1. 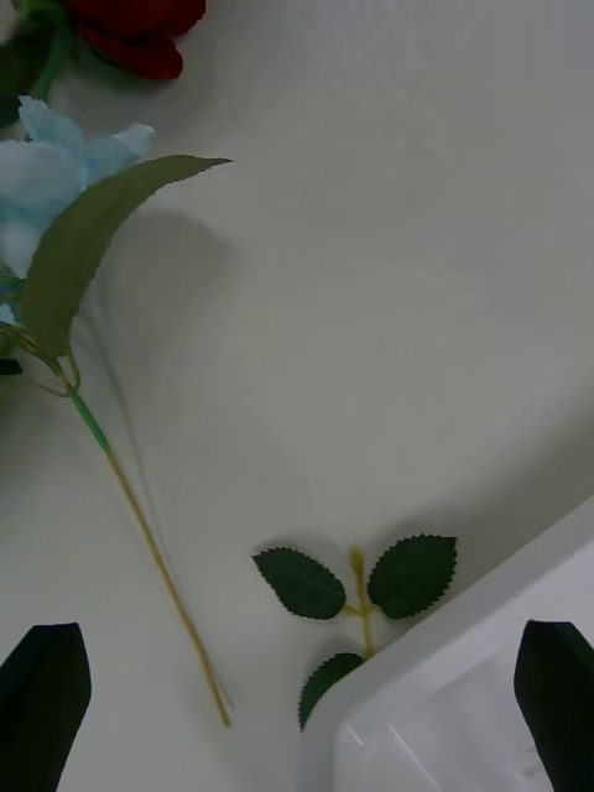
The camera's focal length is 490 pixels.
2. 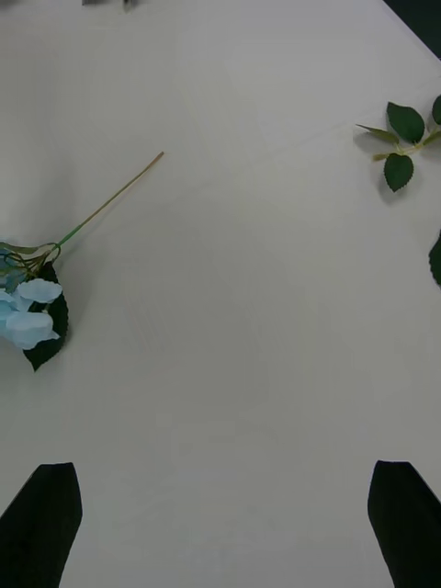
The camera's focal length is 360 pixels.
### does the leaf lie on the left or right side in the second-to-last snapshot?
Right

